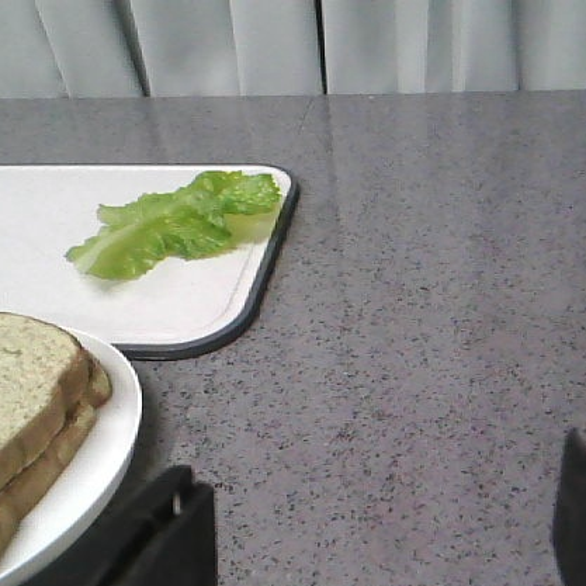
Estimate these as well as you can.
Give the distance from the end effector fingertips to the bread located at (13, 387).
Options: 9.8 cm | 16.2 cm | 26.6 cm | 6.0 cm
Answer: 26.6 cm
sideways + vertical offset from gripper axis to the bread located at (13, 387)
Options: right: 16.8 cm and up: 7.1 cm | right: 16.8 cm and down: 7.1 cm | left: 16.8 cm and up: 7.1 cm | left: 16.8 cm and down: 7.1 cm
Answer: left: 16.8 cm and down: 7.1 cm
